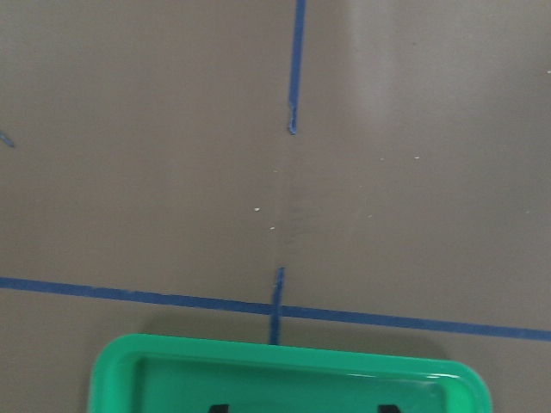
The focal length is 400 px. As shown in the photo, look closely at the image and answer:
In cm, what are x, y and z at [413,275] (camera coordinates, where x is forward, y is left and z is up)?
(38.0, -13.1, -6.3)

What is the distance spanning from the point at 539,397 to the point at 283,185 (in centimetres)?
31.1

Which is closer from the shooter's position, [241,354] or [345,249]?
[241,354]

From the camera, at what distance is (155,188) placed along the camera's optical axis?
0.380 metres

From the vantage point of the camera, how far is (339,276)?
379 millimetres

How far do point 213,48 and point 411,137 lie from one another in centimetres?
20.9

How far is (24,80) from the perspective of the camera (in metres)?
0.384

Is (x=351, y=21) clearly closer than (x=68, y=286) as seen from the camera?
No

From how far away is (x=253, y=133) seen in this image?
15.06 inches

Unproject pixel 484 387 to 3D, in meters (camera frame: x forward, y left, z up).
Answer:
(0.330, -0.172, -0.148)

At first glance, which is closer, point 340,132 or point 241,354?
point 241,354

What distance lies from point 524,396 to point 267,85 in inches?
14.97

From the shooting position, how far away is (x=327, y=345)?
1.227ft

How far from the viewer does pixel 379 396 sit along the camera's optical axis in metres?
0.346

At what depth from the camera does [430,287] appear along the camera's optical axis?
1.246 feet

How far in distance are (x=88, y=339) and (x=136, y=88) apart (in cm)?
23.9

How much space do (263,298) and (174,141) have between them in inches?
6.75

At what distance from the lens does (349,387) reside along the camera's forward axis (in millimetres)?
345

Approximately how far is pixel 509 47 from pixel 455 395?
0.334 m

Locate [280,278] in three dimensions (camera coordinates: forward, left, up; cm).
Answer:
(37.4, -0.4, -6.5)

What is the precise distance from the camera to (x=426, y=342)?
37.5cm
